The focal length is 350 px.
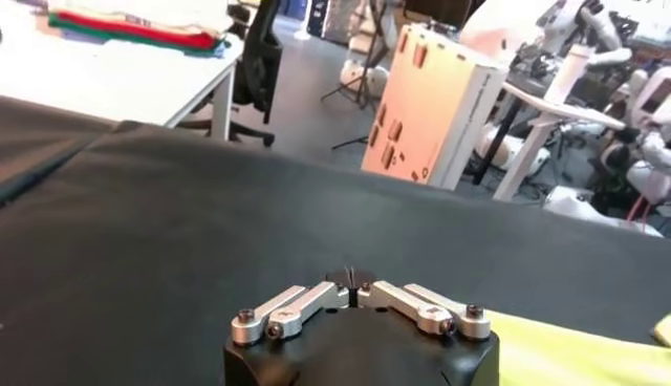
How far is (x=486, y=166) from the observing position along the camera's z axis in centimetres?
232.8

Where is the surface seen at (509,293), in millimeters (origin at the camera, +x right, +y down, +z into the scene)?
(157, 90, 312)

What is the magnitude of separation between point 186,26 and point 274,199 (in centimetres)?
48.8

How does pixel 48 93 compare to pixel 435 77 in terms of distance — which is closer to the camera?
pixel 48 93

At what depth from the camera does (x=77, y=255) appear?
9.13 inches

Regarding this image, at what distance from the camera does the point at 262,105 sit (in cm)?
173.2

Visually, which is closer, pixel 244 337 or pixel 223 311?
pixel 244 337

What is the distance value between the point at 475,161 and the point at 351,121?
1.026m

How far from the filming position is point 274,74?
5.530 ft

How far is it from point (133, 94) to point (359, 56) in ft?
15.347

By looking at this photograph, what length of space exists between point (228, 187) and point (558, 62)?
2.666 metres

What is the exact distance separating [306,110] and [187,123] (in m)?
1.117

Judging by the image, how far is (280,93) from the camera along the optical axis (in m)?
2.946

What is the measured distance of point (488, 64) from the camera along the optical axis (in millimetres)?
965

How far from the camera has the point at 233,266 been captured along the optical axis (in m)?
0.258

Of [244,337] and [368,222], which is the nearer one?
[244,337]

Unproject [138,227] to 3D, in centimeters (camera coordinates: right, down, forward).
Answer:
(-15.3, 2.5, 26.6)

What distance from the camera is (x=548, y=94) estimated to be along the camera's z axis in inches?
47.44

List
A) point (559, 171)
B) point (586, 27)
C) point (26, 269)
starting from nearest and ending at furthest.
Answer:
point (26, 269)
point (586, 27)
point (559, 171)

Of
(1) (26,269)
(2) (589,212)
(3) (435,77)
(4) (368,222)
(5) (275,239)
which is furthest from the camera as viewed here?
(2) (589,212)

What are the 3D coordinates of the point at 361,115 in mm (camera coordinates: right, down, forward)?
(220, -683, 3008)

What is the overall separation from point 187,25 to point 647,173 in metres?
2.043

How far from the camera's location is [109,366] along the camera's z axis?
0.181 m
